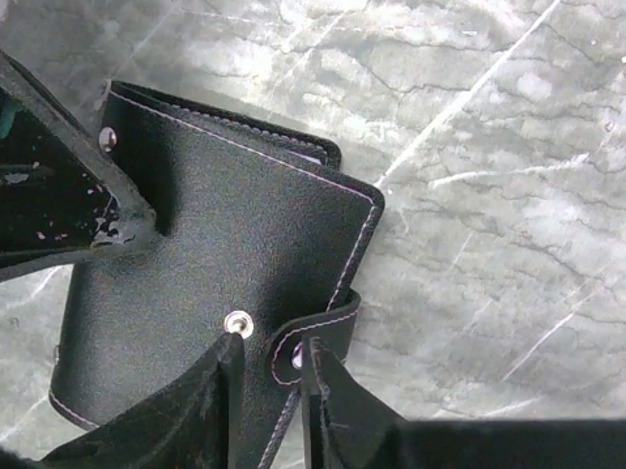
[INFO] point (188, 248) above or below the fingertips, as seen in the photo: above
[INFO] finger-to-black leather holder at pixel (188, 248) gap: 0.040 m
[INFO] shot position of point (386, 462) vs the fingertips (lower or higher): lower
